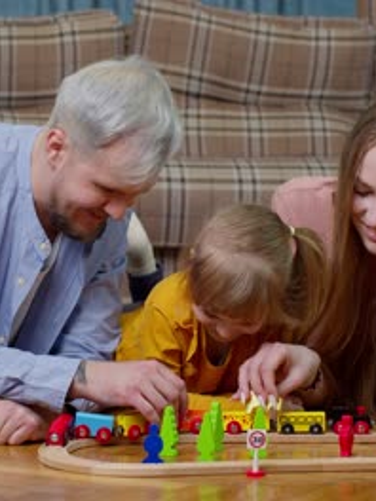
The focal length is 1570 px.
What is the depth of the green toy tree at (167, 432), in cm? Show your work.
Endpoints: (167, 405), (170, 458)
Physical size ~ 6.9 cm
Size in pixels = sqrt((170 - 167)**2 + (458 - 405)**2) = 53 px
Depth = focal length * physical size / size in pixels = 1570 * 6.9 / 53 = 204.4 cm
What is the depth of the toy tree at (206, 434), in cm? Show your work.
Endpoints: (206, 413), (206, 460)
Physical size ~ 6.0 cm
Size in pixels = 460 - 413 = 47 px
Depth = focal length * physical size / size in pixels = 1570 * 6.0 / 47 = 200.4 cm
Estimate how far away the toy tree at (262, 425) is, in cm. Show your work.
Endpoints: (261, 406), (261, 459)
Physical size ~ 6.9 cm
Size in pixels = 459 - 406 = 53 px
Depth = focal length * physical size / size in pixels = 1570 * 6.9 / 53 = 204.4 cm
